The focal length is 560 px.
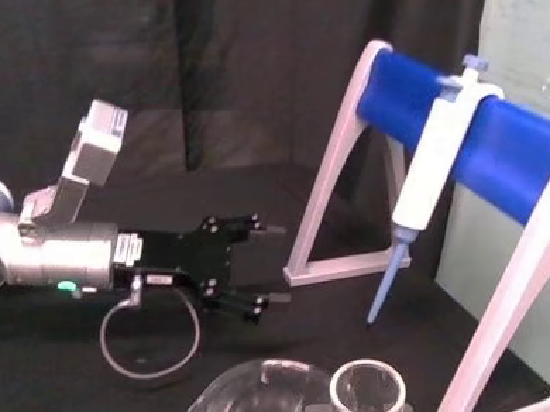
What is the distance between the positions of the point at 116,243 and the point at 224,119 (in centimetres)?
47.6

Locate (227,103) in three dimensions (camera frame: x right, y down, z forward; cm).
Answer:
(-7.3, -16.1, 90.4)

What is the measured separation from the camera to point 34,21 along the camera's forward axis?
0.761 meters

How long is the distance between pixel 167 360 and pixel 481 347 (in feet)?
0.960

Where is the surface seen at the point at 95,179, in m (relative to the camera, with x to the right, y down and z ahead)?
(-0.121, -0.017, 0.387)

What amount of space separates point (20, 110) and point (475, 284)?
82.2 cm

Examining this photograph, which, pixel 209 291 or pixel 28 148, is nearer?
pixel 209 291

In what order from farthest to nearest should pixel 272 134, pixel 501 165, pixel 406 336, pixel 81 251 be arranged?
pixel 272 134 > pixel 406 336 > pixel 81 251 > pixel 501 165

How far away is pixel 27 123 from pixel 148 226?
233 mm

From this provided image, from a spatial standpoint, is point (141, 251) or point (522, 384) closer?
point (141, 251)

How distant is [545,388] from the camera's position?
1.683ft

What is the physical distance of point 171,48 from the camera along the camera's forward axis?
0.831m

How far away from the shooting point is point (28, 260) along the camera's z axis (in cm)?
44.6

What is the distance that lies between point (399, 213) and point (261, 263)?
283mm

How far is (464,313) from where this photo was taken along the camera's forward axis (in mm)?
622

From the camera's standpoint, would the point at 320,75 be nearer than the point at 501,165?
No

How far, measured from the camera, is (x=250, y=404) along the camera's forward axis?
0.368 m

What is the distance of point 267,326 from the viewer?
58.3 centimetres

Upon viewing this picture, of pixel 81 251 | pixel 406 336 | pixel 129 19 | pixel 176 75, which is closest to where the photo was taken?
pixel 81 251

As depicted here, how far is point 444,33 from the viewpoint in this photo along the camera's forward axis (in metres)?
0.816

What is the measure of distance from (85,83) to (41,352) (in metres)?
0.422

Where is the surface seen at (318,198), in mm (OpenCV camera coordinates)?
(48, -8, 615)

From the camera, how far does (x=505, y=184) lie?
0.388 meters
